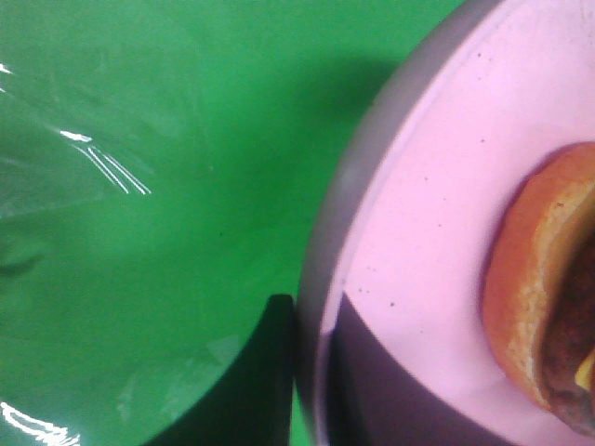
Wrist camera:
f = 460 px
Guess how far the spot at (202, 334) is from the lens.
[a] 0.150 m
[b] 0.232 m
[b] 0.232 m
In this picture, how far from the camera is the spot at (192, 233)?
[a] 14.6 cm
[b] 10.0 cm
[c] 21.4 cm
[c] 21.4 cm
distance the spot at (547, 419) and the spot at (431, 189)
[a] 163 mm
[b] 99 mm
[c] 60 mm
[b] 99 mm
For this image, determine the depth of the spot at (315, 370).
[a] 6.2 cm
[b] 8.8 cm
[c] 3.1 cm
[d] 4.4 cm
[b] 8.8 cm
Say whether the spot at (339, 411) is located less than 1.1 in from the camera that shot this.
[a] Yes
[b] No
[b] No
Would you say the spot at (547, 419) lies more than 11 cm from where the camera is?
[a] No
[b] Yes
[b] Yes
